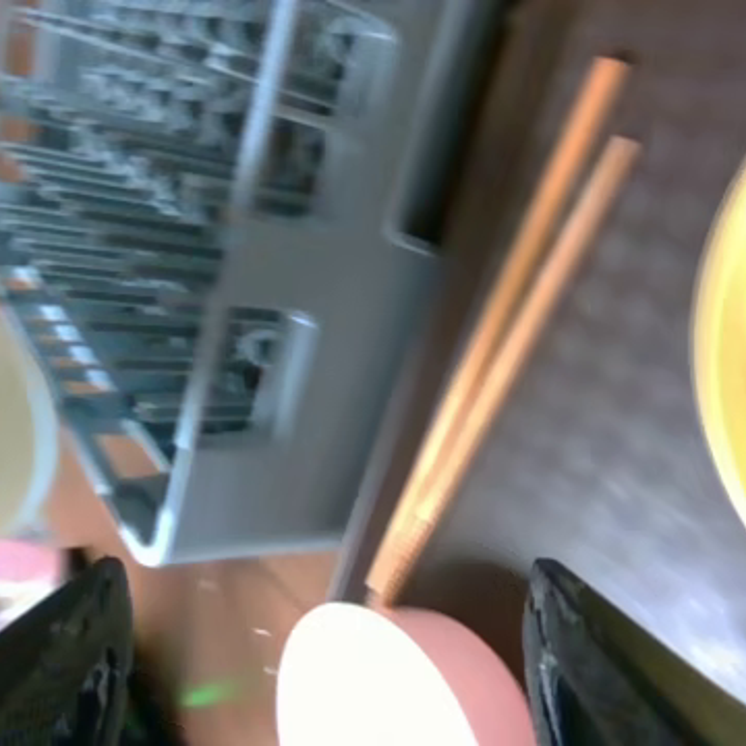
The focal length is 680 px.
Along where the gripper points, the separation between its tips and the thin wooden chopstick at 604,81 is 178 millimetres.
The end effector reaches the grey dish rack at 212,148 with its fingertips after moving 70 millimetres to the left, 22 millimetres up and 373 millimetres forward.
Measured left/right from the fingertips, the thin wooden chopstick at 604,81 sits 96 millimetres to the right.
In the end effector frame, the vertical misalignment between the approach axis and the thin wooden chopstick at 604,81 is 66 millimetres up.
